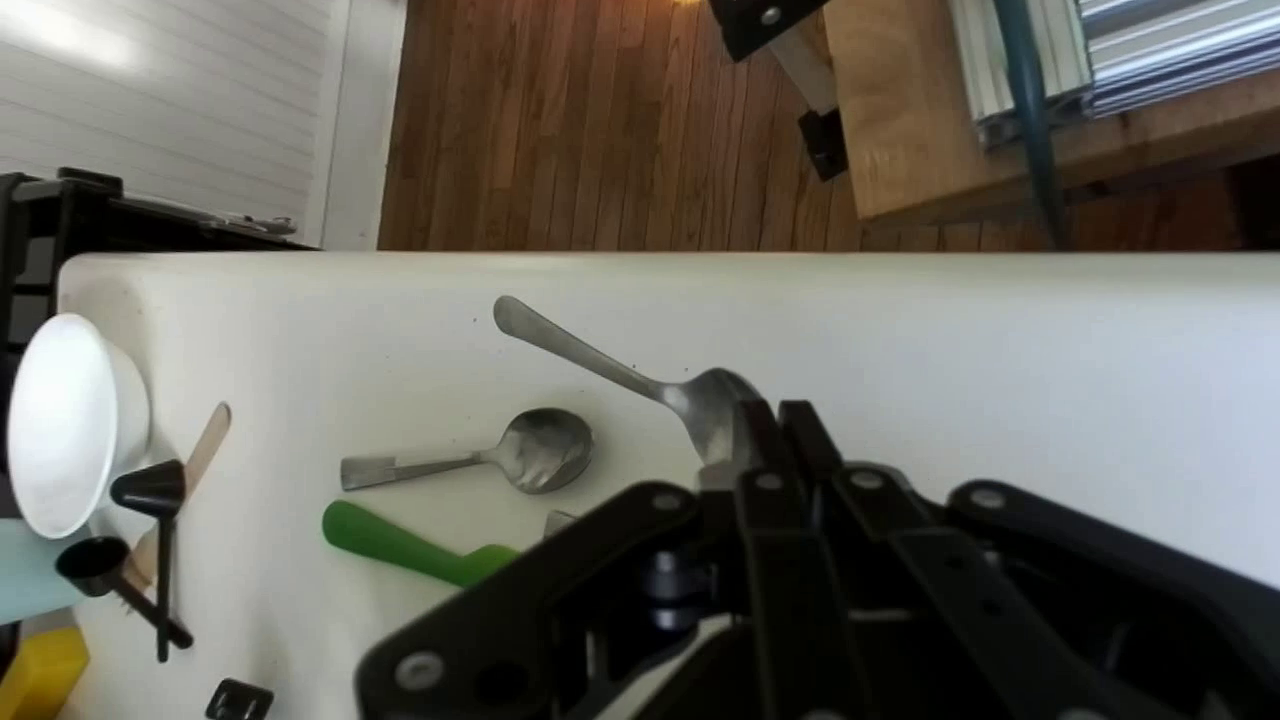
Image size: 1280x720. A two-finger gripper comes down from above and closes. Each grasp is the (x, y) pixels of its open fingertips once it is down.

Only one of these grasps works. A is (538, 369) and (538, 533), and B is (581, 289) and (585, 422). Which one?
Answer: A

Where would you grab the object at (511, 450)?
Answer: [[547, 519], [552, 383]]

